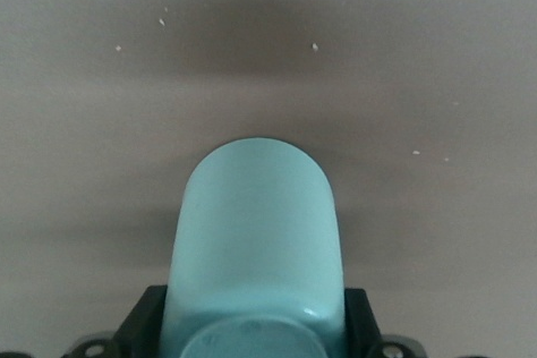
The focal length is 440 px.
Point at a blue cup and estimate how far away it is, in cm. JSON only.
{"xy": [254, 341], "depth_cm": 12.2}
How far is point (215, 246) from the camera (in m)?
0.136
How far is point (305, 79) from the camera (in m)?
0.177
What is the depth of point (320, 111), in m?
0.183
